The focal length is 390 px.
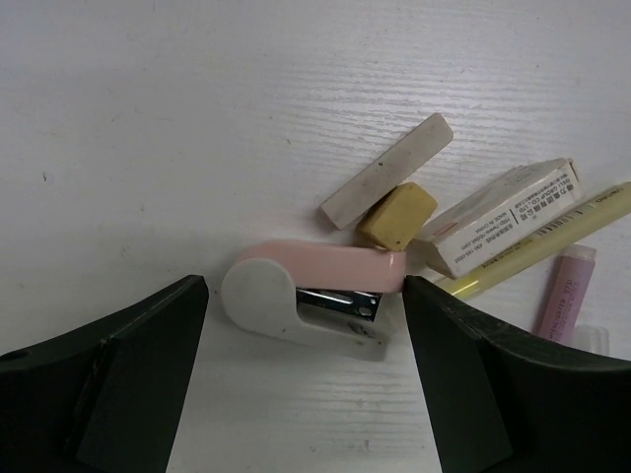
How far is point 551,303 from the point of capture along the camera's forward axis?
0.160 meters

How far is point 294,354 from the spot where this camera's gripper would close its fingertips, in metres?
0.034

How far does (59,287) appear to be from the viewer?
0.156 metres

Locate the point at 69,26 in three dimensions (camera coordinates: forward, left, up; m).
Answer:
(0.148, 0.096, 0.084)

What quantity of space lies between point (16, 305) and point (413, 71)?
0.187 meters

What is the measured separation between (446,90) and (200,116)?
9.9 centimetres

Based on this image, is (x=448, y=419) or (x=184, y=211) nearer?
(x=448, y=419)

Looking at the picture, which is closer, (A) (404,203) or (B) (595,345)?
(A) (404,203)

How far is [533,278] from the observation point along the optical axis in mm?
163

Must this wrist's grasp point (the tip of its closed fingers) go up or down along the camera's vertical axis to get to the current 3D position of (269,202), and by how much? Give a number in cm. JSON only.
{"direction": "up", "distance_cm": 3.2}

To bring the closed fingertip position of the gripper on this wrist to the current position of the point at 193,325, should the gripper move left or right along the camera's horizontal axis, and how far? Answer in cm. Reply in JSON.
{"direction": "left", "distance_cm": 3.8}

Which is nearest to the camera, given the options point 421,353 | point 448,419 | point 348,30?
point 448,419

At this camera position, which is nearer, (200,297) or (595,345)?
(200,297)

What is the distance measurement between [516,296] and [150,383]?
14.4 centimetres

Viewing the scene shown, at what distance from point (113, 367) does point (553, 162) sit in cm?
14.7

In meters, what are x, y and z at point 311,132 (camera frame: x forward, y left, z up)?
(0.154, 0.003, 0.044)

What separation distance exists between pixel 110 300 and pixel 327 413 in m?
0.102

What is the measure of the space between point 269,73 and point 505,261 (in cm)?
12.0

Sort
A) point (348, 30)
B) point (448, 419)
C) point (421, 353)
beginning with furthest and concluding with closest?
point (348, 30), point (421, 353), point (448, 419)

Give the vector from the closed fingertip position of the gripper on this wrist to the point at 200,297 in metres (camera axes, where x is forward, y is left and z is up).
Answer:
(-0.006, 0.038, -0.004)

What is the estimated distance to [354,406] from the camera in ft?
0.541

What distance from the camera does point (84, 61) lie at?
149 mm

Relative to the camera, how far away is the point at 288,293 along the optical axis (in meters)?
0.127

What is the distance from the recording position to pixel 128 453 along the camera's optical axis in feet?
0.292

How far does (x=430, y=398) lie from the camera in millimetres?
116

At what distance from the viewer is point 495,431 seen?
74 millimetres

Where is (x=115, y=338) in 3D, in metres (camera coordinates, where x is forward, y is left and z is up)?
(0.086, 0.045, -0.022)
